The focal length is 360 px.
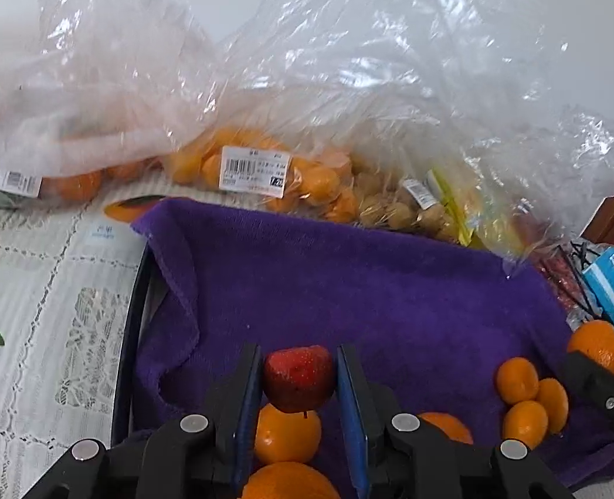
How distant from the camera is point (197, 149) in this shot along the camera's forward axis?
10.93 inches

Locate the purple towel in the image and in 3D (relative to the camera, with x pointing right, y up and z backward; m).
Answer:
[362, 284], at (0.041, -0.026, -0.262)

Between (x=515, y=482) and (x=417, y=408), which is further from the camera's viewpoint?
(x=417, y=408)

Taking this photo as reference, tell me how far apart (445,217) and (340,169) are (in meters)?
0.116

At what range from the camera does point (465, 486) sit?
2.43 inches

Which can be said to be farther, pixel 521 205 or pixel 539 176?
pixel 521 205

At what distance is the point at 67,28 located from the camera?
137 mm

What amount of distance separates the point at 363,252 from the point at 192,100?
0.523 feet

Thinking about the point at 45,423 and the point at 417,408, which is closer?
the point at 45,423

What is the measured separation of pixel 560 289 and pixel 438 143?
0.217 metres

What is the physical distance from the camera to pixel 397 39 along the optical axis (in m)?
0.128

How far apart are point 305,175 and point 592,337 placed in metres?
0.235

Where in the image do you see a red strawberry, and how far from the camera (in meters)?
(299,376), 0.104 meters

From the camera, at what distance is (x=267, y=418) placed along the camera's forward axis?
0.140 m

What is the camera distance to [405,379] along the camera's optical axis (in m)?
0.208

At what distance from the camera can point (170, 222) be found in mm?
204

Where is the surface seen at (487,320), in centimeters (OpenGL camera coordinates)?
(15.6, -6.0, -27.8)

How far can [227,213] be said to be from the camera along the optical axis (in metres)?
0.225

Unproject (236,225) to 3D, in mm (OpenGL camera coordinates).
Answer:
(-45, 16, -228)
